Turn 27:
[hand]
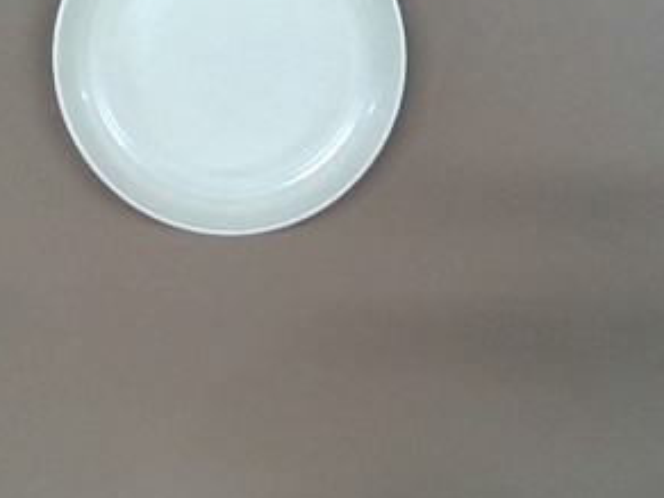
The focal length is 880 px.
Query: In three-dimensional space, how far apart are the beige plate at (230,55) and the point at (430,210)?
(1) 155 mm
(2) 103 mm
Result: 1
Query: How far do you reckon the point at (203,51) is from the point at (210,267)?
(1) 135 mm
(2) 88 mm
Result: 1
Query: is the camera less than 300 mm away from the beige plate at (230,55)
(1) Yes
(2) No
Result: 2
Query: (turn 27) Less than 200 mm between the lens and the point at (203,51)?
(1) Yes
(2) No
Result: 2
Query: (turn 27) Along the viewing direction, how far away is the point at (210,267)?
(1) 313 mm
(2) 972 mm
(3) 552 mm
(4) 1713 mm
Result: 3
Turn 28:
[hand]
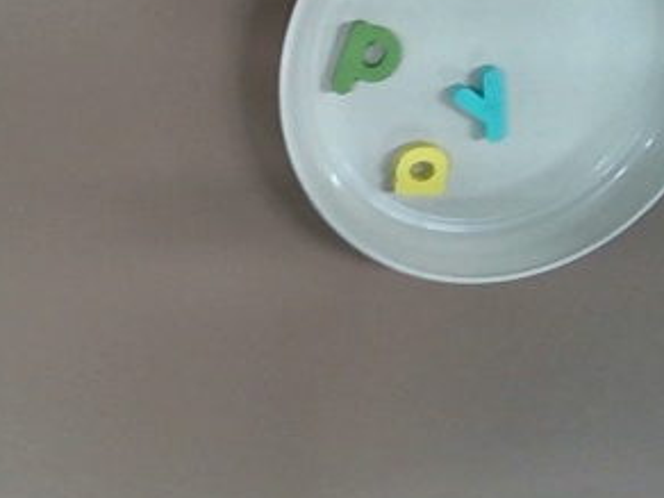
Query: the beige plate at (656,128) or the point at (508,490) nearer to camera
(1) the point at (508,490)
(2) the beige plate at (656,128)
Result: 2
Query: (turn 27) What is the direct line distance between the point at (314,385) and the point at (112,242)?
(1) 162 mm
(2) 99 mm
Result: 1
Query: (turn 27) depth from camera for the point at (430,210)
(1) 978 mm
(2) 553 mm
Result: 2
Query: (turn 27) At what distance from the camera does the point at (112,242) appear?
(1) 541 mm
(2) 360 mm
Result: 1
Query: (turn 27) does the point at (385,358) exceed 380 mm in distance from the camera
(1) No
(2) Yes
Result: 2
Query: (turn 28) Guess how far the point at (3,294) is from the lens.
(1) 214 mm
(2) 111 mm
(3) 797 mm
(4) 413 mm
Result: 4
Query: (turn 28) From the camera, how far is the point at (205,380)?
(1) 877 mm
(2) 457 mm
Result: 2
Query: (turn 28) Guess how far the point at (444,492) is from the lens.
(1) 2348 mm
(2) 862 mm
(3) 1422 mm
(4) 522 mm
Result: 4
